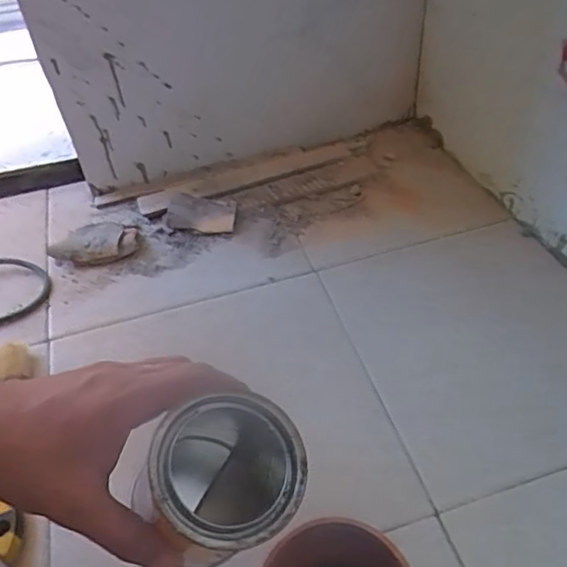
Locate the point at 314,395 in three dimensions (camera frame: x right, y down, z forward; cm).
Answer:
(2.9, 10.4, 50.6)

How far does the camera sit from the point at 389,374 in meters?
0.509

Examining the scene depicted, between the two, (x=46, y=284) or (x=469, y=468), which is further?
(x=46, y=284)

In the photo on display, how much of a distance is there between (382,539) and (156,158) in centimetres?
56.2

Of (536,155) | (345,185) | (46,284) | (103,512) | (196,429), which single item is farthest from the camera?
(345,185)

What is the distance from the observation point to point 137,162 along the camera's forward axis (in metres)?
0.743

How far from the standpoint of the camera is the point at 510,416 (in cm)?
46.6

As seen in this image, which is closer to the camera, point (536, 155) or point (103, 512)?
point (103, 512)

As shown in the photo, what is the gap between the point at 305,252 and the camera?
648 millimetres

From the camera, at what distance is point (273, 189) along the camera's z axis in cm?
73.1

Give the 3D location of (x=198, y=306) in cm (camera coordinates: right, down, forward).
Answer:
(-9.2, 2.5, 60.3)

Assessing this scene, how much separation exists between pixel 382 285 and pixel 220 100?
0.327 metres

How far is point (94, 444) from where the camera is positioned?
28.5cm

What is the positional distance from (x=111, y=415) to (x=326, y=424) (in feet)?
0.780

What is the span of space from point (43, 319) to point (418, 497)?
434 millimetres

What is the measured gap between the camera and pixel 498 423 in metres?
0.463

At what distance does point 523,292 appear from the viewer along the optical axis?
55.0 cm

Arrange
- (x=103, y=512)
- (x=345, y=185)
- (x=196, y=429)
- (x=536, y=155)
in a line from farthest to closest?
(x=345, y=185)
(x=536, y=155)
(x=196, y=429)
(x=103, y=512)

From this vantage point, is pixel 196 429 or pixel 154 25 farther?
pixel 154 25

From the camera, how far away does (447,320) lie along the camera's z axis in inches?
21.28

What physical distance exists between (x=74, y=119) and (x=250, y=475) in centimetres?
50.6

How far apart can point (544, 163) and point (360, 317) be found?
0.813 feet

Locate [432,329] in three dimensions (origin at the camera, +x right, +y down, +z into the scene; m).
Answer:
(0.146, 0.046, 0.536)
